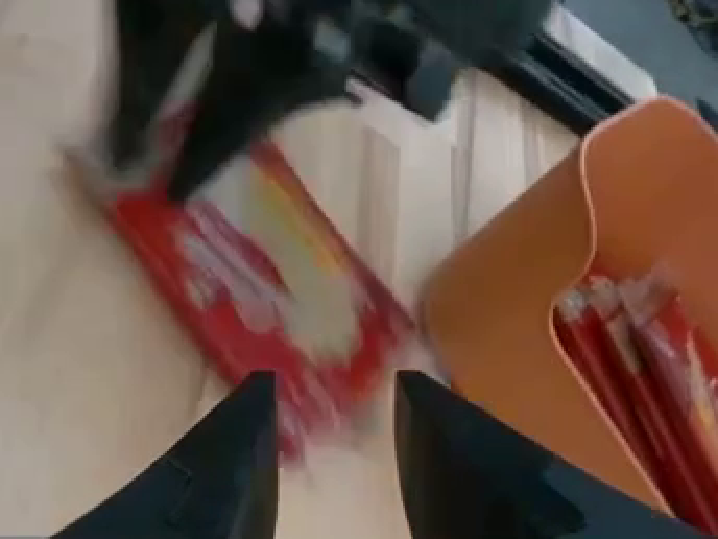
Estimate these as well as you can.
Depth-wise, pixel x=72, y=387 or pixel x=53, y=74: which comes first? pixel x=72, y=387
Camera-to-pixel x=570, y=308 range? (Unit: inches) around 14.4 inches
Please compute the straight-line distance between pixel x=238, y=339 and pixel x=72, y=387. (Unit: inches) around 2.9 inches
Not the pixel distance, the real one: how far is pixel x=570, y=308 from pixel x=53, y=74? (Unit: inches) around 11.0 inches
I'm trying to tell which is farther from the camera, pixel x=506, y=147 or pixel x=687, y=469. pixel x=506, y=147
